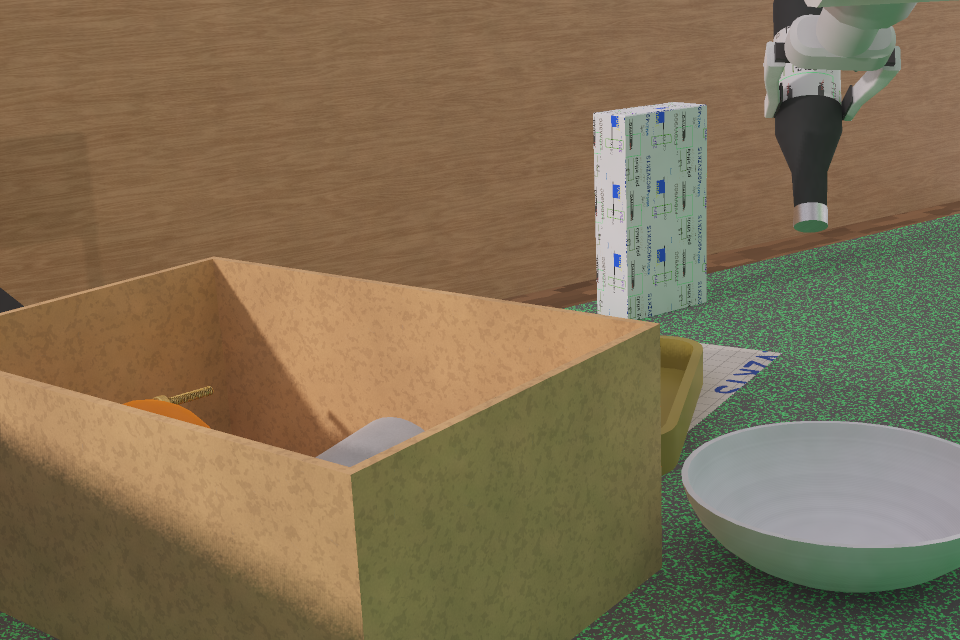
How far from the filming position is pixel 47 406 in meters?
0.51

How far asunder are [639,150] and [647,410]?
0.44 m

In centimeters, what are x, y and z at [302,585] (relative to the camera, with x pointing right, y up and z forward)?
(-6.2, -9.2, 43.2)

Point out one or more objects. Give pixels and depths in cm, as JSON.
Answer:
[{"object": "box", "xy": [650, 209], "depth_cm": 97.6}, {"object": "bowl", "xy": [832, 502], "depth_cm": 62.9}]

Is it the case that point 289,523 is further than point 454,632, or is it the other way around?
point 454,632

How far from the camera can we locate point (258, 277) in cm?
70.6

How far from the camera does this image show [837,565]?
1.693 ft

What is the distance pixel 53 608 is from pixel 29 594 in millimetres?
18

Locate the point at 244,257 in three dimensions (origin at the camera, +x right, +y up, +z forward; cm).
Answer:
(-69.6, 18.5, 367.1)

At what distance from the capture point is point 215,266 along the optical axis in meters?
0.73

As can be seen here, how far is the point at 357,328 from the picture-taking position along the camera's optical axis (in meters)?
0.67

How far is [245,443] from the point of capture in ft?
1.43

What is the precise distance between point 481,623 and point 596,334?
0.15m

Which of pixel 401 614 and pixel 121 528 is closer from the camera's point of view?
pixel 401 614

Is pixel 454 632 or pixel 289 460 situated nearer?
pixel 289 460

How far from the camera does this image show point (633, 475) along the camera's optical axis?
0.55 metres

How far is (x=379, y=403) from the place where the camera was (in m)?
0.67

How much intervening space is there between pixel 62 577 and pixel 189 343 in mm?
212
